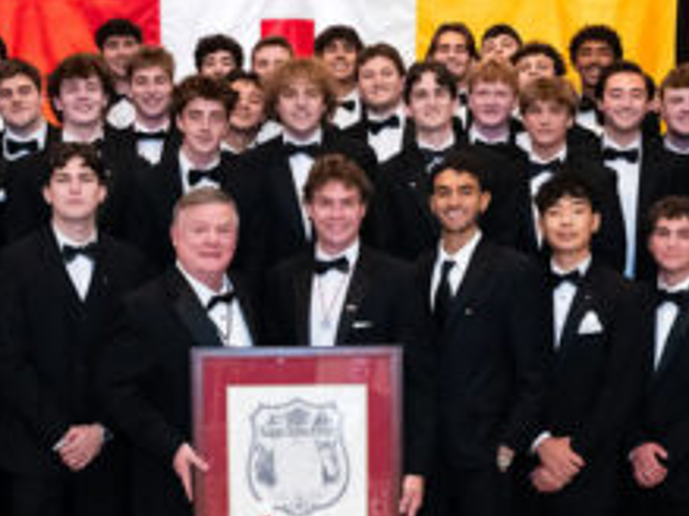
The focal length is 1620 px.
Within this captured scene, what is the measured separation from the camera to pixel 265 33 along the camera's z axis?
8.84 metres

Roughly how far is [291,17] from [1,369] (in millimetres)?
4190

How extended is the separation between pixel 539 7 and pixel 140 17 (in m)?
2.17

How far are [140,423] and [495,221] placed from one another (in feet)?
5.56

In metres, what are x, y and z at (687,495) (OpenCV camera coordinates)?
(1.13, 0.79, 5.39)

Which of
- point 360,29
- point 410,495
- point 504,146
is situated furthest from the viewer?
point 360,29

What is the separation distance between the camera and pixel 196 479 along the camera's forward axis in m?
4.86

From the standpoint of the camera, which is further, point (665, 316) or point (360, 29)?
point (360, 29)

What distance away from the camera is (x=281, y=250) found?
237 inches

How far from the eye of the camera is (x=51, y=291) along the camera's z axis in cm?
521

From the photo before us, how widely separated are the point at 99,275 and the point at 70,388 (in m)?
0.38

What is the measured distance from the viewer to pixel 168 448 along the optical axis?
194 inches

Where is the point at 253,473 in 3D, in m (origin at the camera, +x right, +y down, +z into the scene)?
(-0.27, 0.65, 4.84)

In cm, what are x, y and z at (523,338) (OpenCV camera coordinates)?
(57, 26, 516)

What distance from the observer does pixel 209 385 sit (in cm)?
480

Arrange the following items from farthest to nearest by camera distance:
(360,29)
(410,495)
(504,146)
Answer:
(360,29) → (504,146) → (410,495)

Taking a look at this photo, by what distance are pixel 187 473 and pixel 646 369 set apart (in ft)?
5.13

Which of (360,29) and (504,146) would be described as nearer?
(504,146)

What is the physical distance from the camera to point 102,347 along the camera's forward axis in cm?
521

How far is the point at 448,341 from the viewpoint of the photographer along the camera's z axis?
5.17 m

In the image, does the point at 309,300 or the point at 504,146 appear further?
the point at 504,146

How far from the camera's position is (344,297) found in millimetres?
5091

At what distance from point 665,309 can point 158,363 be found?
5.55 ft
